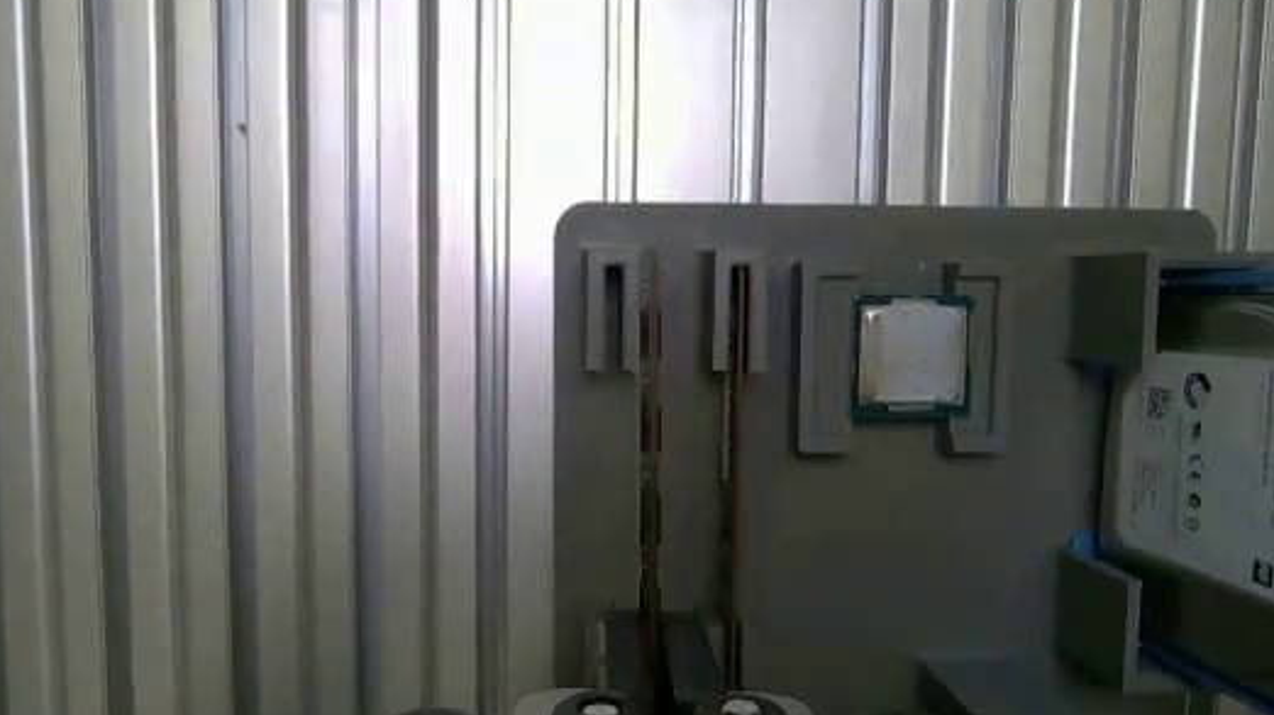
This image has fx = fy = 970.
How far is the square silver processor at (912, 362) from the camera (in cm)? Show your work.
Actual size ~ 3.2 cm
Opposite edges: (912, 301), (912, 408)
Size in the image = 408 - 301 = 107 px
Distance = focal length * actual size / size in the image = 970 * 3.2 / 107 = 29.0 cm
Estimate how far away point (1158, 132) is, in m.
0.30
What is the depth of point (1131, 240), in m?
0.30
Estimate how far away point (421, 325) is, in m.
0.30
